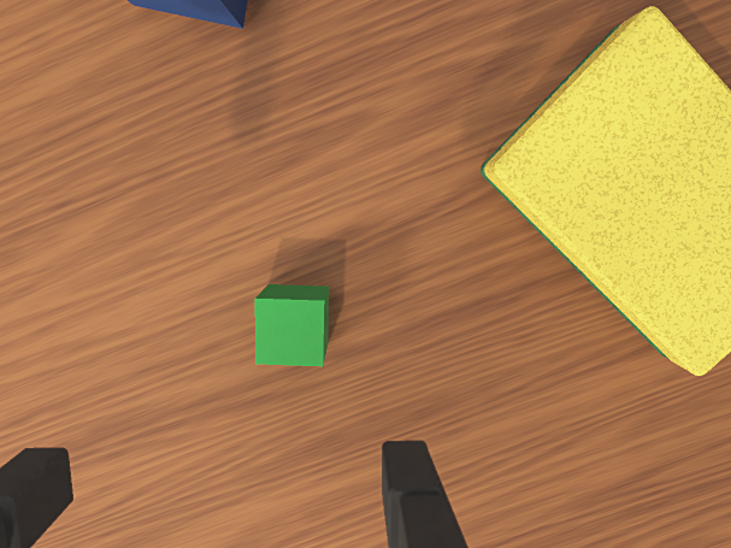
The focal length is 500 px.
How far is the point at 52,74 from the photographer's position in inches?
7.50

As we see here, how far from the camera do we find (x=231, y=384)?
0.702ft

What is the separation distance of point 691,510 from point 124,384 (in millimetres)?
259

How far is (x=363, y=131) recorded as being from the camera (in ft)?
0.64

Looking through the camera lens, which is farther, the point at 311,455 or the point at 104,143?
the point at 311,455

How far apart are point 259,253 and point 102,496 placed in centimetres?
13.5

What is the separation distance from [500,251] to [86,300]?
17.3 centimetres

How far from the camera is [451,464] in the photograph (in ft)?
0.72

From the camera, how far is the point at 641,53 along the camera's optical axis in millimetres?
167

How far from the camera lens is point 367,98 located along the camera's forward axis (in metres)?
0.19

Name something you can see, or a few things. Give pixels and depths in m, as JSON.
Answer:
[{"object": "block", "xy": [292, 325], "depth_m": 0.183}, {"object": "sponge", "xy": [642, 187], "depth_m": 0.175}]

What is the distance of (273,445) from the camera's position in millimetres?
219

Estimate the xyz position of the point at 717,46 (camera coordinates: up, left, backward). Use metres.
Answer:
(0.086, -0.133, -0.189)

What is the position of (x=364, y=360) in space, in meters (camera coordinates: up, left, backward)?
(-0.037, 0.000, -0.212)

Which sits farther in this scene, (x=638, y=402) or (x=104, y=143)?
(x=638, y=402)

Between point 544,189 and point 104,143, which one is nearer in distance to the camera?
point 544,189

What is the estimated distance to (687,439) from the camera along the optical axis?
0.22 m

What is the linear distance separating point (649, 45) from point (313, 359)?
6.22 inches
